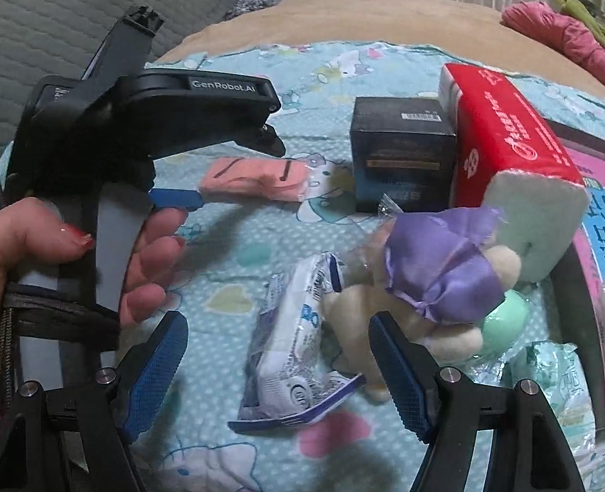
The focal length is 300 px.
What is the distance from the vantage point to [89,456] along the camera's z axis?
0.039 metres

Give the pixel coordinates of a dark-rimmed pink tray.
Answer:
(573, 287)

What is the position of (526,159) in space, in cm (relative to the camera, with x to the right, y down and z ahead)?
(11.7, -4.3, 11.6)

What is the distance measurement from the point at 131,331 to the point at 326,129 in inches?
10.49

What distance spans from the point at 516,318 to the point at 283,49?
1.857ft

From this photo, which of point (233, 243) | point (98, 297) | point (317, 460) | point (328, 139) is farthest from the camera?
point (328, 139)

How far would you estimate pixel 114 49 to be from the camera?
3.82 inches

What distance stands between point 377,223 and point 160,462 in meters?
0.216

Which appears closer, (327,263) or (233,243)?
(327,263)

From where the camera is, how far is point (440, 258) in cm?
10.1

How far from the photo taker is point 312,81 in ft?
1.249

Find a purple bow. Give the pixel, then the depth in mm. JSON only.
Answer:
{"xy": [434, 278], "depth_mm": 102}

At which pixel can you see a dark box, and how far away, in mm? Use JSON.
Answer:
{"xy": [401, 153], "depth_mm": 187}

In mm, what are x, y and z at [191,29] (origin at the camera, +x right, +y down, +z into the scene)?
(-386, -779, 796)

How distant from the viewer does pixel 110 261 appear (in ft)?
0.336

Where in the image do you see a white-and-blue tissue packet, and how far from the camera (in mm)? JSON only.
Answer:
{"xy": [296, 340], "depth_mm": 129}

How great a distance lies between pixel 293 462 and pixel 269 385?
51mm

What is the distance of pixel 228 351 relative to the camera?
16.1cm

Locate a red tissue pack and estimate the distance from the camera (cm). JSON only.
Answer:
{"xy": [511, 139], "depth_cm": 12.7}

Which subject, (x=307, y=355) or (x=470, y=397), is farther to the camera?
(x=307, y=355)

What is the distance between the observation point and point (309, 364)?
0.128 meters

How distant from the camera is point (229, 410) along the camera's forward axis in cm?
13.7

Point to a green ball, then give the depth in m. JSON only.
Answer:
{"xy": [509, 316], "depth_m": 0.125}
